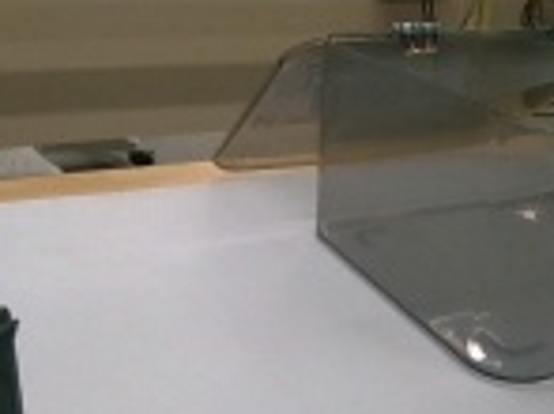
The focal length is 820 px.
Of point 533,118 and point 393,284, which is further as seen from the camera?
point 533,118

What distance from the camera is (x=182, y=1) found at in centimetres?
149.0

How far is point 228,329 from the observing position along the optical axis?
32.8 cm

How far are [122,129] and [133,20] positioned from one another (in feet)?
0.66

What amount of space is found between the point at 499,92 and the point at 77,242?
0.789 feet

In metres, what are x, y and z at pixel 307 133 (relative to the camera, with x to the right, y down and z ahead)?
(0.018, -0.042, 0.482)

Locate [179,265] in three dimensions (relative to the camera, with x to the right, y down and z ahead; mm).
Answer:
(-45, 28, 381)

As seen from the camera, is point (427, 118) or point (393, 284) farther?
point (393, 284)

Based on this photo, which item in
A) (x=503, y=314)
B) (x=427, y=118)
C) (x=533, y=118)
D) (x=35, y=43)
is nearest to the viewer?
(x=503, y=314)

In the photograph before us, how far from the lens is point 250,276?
1.223 feet

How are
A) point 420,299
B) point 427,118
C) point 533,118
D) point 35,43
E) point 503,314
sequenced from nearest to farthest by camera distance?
point 503,314 → point 427,118 → point 420,299 → point 533,118 → point 35,43

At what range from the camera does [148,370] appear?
297 mm

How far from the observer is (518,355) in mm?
292

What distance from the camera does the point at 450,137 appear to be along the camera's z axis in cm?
29.5

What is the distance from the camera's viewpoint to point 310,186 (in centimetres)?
49.1

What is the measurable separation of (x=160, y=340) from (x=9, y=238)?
12.2cm

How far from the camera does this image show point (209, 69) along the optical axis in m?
1.56

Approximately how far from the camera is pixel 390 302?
1.160 feet

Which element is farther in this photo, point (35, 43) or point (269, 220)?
point (35, 43)

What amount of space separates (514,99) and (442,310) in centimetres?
18.9

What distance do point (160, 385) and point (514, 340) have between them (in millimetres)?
129

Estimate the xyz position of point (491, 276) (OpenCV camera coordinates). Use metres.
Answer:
(0.076, 0.025, 0.284)

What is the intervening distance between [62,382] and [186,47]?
1.29 m
